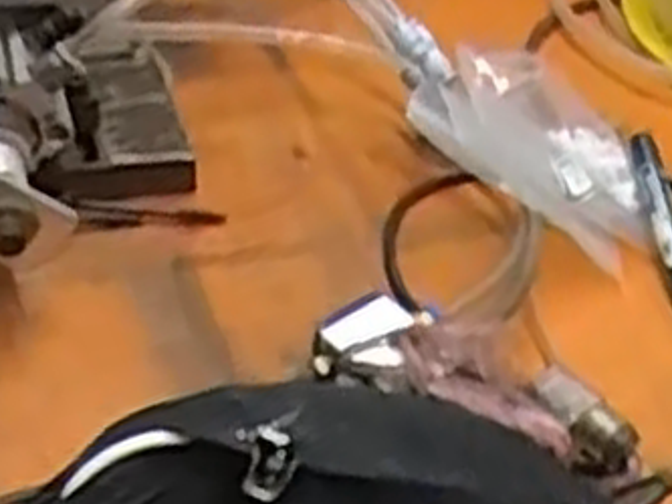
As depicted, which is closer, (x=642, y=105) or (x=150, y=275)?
(x=150, y=275)

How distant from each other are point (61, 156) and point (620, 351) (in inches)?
10.91

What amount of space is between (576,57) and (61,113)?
34.2cm

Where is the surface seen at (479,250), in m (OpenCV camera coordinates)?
(0.072, -0.001, 0.752)

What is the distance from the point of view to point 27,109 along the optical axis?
70.0 cm

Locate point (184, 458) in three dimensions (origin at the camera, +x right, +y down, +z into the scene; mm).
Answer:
(-47, 64, 477)

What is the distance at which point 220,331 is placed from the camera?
0.693m

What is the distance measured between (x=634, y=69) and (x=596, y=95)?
0.028 metres

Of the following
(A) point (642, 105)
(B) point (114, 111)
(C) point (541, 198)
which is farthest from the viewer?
(A) point (642, 105)

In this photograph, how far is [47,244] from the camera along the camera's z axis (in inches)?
26.67

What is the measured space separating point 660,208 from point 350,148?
0.188m

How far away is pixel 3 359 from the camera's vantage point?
655mm

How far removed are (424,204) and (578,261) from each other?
100 mm

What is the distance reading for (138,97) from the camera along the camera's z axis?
81.0cm

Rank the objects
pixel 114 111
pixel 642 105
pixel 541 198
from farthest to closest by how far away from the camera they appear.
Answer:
pixel 642 105
pixel 114 111
pixel 541 198

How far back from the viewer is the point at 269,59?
2.765 feet

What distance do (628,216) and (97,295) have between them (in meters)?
0.256

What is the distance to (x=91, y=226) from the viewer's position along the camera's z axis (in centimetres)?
74.0

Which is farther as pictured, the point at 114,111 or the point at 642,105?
the point at 642,105

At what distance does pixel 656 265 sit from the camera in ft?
2.380

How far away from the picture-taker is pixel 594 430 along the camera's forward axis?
0.587 m

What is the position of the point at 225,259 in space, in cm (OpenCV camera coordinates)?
(-5.2, 0.3, 72.5)
